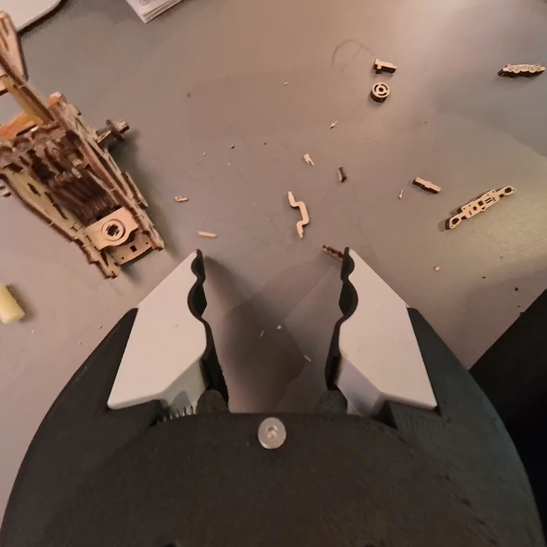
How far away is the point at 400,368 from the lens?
6.6 cm

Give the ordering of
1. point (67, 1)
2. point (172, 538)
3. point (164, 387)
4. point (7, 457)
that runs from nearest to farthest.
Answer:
point (172, 538)
point (164, 387)
point (7, 457)
point (67, 1)

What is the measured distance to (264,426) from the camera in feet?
0.167

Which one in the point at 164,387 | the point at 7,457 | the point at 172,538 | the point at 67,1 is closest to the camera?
the point at 172,538

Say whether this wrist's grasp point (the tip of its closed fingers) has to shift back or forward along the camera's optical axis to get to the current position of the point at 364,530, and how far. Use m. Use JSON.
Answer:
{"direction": "back", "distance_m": 0.114}

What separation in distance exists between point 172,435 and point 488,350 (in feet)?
0.640

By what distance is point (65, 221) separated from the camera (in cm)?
12.7

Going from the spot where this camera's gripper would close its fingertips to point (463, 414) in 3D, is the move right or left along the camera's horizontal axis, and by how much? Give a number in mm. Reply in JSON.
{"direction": "right", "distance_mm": 46}

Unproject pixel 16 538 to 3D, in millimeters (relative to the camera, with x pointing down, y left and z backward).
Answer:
(46, 44, -39)

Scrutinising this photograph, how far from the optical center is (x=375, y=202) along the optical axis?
16.2 cm

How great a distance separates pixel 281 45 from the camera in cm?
17.5

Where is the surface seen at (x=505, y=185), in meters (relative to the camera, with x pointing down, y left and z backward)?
(-0.064, -0.168, -0.166)

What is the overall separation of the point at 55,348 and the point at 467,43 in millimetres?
368

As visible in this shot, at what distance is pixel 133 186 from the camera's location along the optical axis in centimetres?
14.8

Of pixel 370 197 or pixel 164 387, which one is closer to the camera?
pixel 164 387

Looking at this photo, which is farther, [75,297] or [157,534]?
[75,297]

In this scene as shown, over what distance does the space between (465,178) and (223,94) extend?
18.7 cm

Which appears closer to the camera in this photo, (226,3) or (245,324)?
(245,324)

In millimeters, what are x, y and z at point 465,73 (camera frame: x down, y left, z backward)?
(-153, -147, -176)

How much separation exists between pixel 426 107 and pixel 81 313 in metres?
0.282

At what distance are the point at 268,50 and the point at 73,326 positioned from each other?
0.785ft

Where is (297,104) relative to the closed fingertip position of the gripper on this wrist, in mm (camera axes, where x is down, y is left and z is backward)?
(-109, -17, -18)

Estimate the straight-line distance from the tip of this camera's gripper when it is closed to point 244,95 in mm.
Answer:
120

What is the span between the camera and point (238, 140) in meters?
0.165

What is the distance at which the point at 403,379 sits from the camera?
0.208 feet

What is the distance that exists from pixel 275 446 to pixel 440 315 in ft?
0.504

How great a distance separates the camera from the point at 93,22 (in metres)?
0.173
